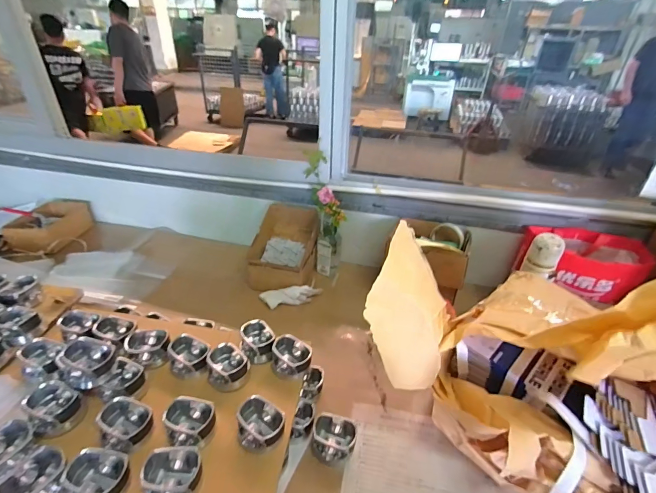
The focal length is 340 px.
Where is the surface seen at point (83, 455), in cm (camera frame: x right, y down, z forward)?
(-33.8, 28.9, 47.7)

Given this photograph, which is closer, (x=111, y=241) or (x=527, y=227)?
(x=527, y=227)

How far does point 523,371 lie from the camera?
610 millimetres

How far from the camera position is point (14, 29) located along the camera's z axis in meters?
0.917

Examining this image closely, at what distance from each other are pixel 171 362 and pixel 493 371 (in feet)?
1.970

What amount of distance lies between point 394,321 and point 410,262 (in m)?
0.102

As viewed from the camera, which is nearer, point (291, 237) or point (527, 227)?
point (527, 227)

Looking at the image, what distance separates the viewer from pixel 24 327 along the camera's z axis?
26.05 inches

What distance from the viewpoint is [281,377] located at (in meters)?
0.656

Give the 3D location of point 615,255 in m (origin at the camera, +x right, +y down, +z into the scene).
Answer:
(0.654, 0.021, 0.783)

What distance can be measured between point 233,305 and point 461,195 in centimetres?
67.2

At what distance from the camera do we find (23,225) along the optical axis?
3.455 feet

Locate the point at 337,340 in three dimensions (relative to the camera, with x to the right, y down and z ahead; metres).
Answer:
(0.023, 0.218, 0.803)

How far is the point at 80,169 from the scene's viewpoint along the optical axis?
1144 mm

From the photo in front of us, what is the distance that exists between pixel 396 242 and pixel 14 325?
73.0cm

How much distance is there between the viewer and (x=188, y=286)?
98.6 centimetres

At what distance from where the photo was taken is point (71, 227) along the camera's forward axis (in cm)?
107.3

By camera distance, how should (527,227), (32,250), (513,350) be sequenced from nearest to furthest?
1. (513,350)
2. (527,227)
3. (32,250)

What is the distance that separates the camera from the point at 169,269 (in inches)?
39.94

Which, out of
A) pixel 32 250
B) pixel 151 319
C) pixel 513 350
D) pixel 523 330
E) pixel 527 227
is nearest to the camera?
pixel 523 330

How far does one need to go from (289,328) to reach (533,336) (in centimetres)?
53.0

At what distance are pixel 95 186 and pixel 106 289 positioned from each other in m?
0.474

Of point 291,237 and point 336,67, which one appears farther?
point 291,237
